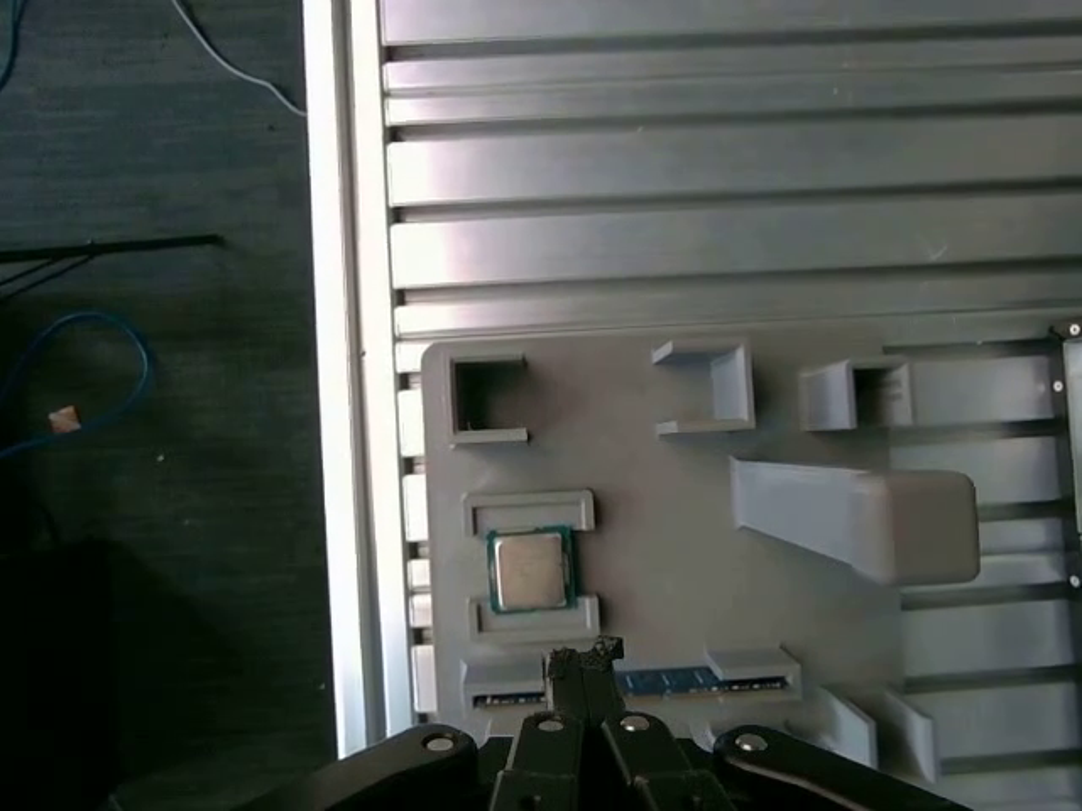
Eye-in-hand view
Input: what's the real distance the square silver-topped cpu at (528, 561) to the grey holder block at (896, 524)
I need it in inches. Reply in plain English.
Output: 6.3 inches
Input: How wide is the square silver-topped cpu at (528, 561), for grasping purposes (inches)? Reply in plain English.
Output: Roughly 1.3 inches.
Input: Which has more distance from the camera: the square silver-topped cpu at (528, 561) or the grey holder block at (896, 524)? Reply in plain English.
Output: The square silver-topped cpu, I'd say.
